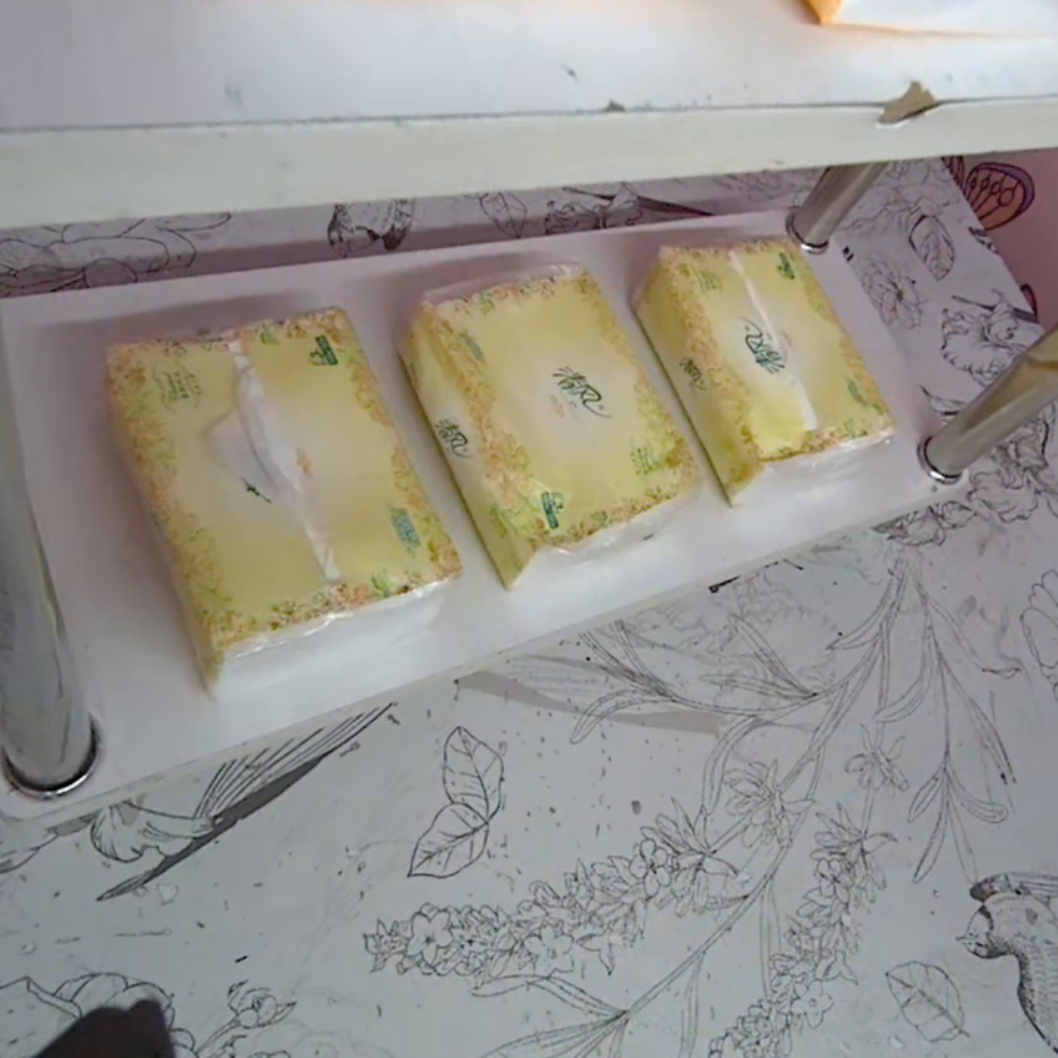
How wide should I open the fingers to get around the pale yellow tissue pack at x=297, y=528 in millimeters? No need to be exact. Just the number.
91
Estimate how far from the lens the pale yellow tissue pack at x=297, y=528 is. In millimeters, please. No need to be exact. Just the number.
354
